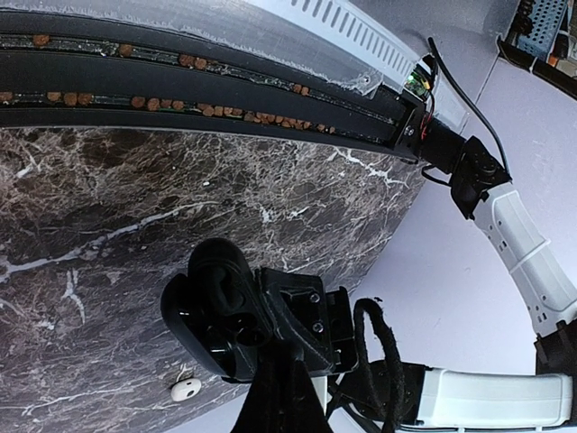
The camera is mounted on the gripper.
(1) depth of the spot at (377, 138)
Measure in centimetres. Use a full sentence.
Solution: From where the picture was taken, the spot at (377, 138) is about 35.5cm away.
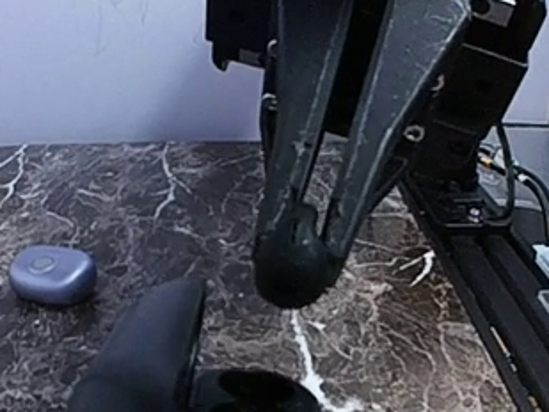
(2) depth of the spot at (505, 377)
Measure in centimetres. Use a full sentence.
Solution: From where the picture was taken, the spot at (505, 377) is about 33.0cm away.
